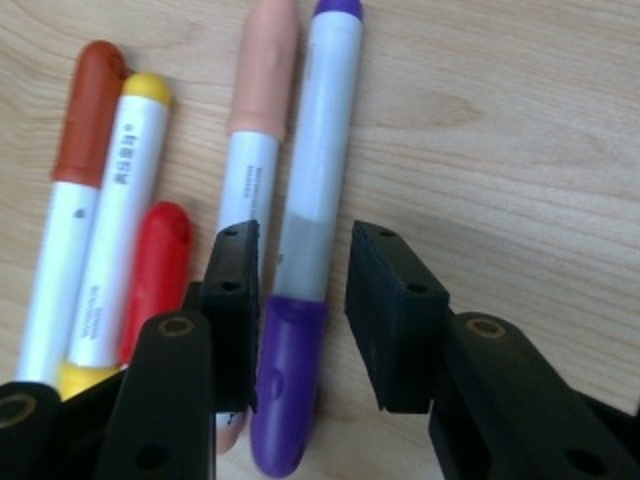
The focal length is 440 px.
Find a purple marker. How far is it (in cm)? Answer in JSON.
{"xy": [315, 201], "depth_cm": 11.9}
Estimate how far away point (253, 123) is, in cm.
12.3
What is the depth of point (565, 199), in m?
0.118
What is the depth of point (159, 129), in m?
0.133
